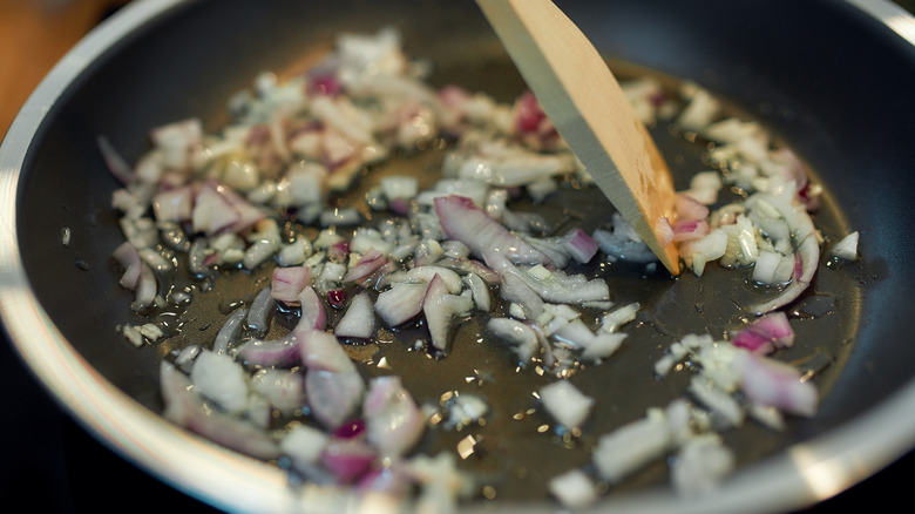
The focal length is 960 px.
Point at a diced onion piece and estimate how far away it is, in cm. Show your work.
Pixel: (210, 419)
Edge pixels: (160, 383), (275, 458)
Apparent span = √((275 - 160)² + (458 - 383)²) = 137 px
Physical span ≈ 3.1 cm
Distance = focal length · physical span / apparent span = 960 · 3.1 / 137 = 21.7 cm
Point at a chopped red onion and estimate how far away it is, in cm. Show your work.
Pixel: (551, 283)
Edge pixels: (483, 259), (609, 298)
Apparent span = √((609 - 483)² + (298 - 259)²) = 132 px
Physical span ≈ 3.4 cm
Distance = focal length · physical span / apparent span = 960 · 3.4 / 132 = 24.7 cm
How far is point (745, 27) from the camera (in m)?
0.309
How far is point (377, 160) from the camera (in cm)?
29.8
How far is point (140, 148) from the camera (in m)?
0.294
